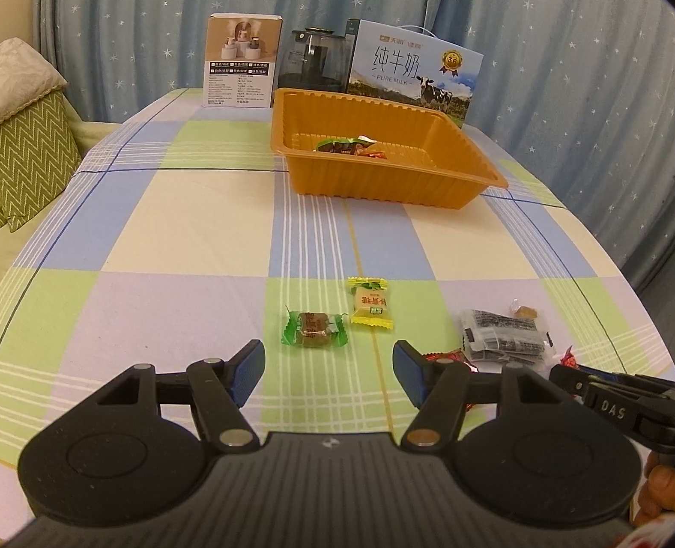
Tell me the distance from the viewpoint to the milk carton box at column 418, row 74. (in centimetres) Leave out the unit.
53.4
The yellow candy at column 370, row 306 from pixel column 392, row 231, distance in centimetres? Leave out the unit.
11.8
Who's closer to the camera, the yellow candy at column 370, row 306 or the orange tray at column 363, row 186?
yellow candy
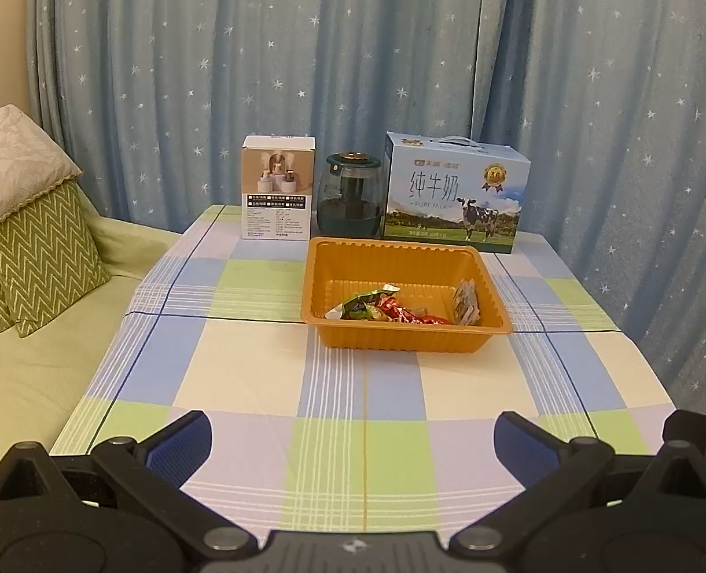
Tell me the distance from the viewpoint to the checked tablecloth at column 365, row 389. (in centimetres) Leave out the unit.
51.2
The checked tablecloth at column 365, row 389 from the green wrapper at column 362, row 306, distance in centimetres? Leave out the unit.
14.0
Who's closer to the camera, pixel column 654, row 238 or the small pale packet at column 466, row 306?
small pale packet at column 466, row 306
